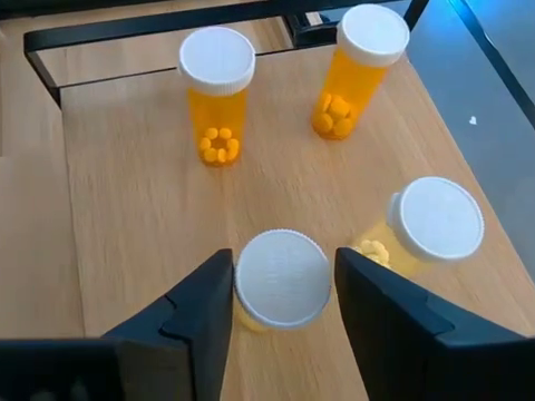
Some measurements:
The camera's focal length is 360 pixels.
- Q: Based on the wrist camera image, which vertical direction must the end effector shift to point directly at the ribbed white cap near (373, 29)?
- I'd say up.
- Q: Based on the wrist camera image, which vertical direction must the end effector shift to point directly at the orange bottle near (217, 54)?
- I'd say up.
- Estimate how far the ribbed white cap near (373, 29) sits to the left or right of the gripper tips. Give it in cm.
- From here, 3.3 cm right.
